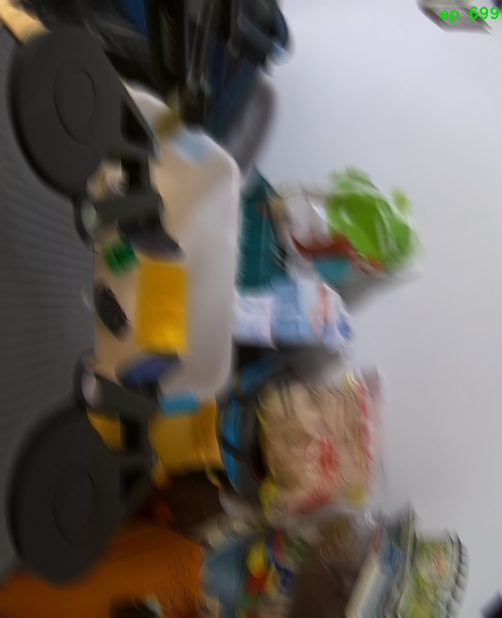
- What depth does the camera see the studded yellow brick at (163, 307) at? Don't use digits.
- Thirteen centimetres
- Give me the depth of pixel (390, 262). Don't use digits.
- Forty-nine centimetres
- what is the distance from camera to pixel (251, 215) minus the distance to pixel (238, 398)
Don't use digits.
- Ten centimetres
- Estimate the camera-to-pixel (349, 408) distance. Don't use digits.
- Forty-five centimetres
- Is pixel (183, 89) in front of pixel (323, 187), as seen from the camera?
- Yes
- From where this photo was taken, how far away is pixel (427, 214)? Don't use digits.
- Fifty-three centimetres
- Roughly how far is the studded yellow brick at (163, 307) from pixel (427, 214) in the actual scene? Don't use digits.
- Sixty-three centimetres
